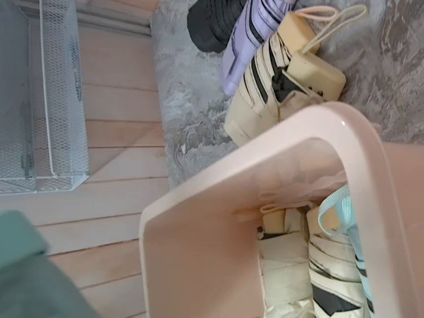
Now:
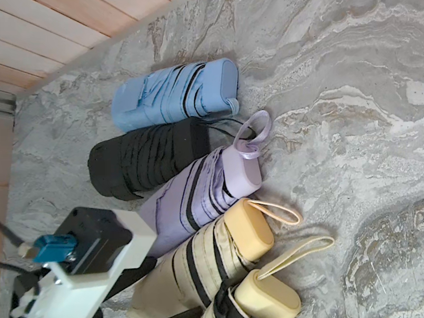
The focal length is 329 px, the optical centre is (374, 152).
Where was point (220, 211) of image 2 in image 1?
[274, 18]
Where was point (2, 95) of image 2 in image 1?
[142, 21]
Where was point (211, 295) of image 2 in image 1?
[270, 89]
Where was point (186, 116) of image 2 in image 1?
out of view
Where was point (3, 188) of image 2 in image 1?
[155, 87]
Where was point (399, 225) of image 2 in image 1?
out of view
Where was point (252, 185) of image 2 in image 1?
out of view
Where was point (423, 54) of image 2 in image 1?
out of view
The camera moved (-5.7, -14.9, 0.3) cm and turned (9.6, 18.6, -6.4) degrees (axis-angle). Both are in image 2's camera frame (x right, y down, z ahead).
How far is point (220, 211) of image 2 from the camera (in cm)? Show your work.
Match in image 1: (274, 18)
Lens distortion: small, but non-square pixels can throw off triangulation
Depth: about 31.5 cm
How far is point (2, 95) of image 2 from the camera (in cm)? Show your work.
Match in image 1: (142, 21)
Lens distortion: small, but non-square pixels can throw off triangulation
Depth: about 57.7 cm
